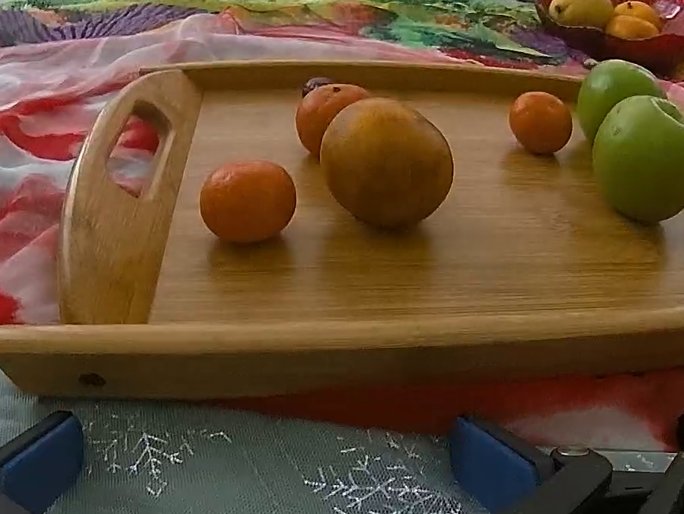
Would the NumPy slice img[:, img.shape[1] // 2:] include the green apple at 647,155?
yes
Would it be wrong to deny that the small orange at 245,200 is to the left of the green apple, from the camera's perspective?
yes
